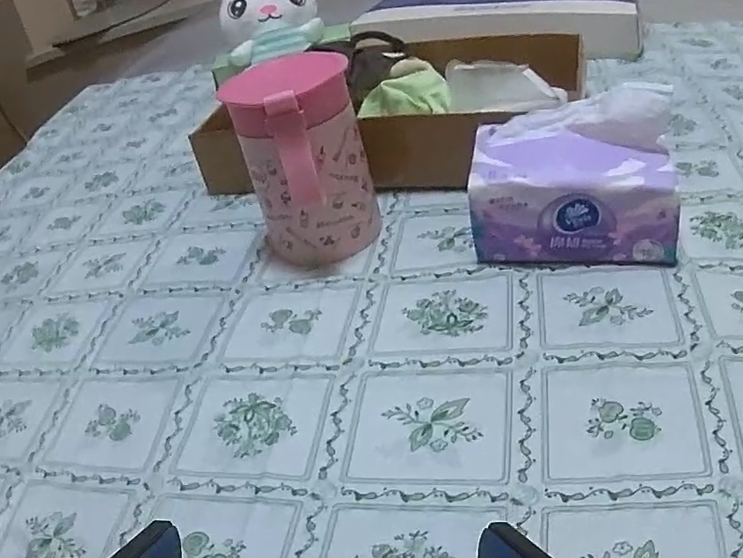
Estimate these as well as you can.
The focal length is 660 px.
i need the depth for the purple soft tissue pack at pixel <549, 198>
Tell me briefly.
The depth is 37.7 centimetres.
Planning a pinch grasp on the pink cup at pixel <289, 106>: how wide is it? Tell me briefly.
My estimate is 8.0 centimetres.
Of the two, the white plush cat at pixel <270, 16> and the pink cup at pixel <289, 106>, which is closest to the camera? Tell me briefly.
The pink cup is nearer.
